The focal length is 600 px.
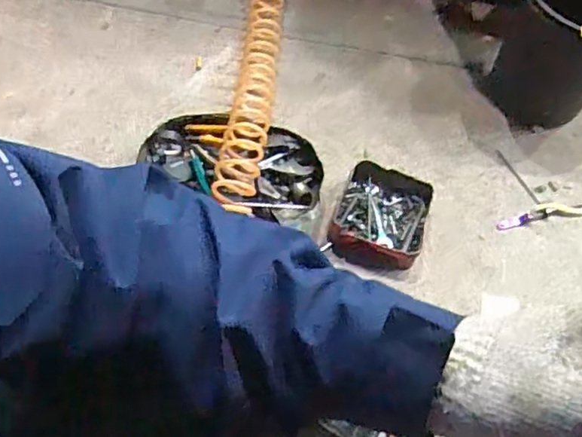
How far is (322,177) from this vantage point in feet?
3.38

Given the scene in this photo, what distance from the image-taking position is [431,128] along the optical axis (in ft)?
3.83

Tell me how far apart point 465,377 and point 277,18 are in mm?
1064

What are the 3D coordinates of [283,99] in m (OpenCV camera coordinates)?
(-0.014, -0.224, 1.124)

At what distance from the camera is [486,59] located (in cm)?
120.8

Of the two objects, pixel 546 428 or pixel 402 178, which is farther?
pixel 402 178

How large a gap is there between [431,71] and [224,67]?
425mm

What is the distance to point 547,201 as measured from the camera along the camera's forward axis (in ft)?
3.50

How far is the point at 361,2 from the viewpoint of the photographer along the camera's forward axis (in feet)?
4.32

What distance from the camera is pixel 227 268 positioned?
1.099 ft

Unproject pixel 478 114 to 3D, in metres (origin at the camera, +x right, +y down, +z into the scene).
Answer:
(0.372, -0.205, 1.179)

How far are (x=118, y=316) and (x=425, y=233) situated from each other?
0.75 m

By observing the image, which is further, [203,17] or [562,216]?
[203,17]

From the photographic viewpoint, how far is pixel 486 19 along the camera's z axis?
50.21 inches

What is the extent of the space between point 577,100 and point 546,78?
0.07 meters

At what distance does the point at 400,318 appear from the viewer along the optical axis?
28.3cm

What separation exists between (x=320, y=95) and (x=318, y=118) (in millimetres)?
59

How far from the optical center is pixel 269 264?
331 mm

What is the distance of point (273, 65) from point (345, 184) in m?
0.28

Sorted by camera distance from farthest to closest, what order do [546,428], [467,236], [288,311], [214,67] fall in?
1. [214,67]
2. [467,236]
3. [288,311]
4. [546,428]

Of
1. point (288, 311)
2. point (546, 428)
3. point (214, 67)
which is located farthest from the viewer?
point (214, 67)

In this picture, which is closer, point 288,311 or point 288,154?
point 288,311

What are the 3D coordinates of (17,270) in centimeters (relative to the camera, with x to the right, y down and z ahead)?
(-13.7, 2.6, 29.9)
